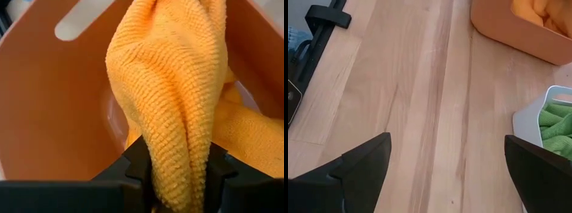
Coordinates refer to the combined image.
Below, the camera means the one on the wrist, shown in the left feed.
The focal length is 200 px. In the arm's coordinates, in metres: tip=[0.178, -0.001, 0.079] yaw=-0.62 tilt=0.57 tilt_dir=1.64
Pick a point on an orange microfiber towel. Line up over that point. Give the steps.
Orange microfiber towel: at (171, 97)
Where the gripper would land: (197, 130)
Error right in the picture: about 0.012 m, after correcting for the viewing angle (in raw pixels, the point is left of the landing spot)
Error up in the picture: about 0.019 m
Picture right, in the arm's axes = (cos(yaw), sin(yaw)) = (cos(-0.62), sin(-0.62)) = (0.814, -0.581)
Picture up, in the arm's axes = (-sin(yaw), cos(yaw)) = (0.581, 0.814)
Move = error right * picture right + error up * picture up = 0.012 * (0.814, -0.581) + 0.019 * (0.581, 0.814) = (0.021, 0.008) m
Goal = tip + move = (0.178, -0.001) + (0.021, 0.008) = (0.199, 0.007) m
Length of the move = sqrt(0.021^2 + 0.008^2) = 0.022 m
Lined up to begin with (within 0.02 m)? 0.022 >= 0.02, so no
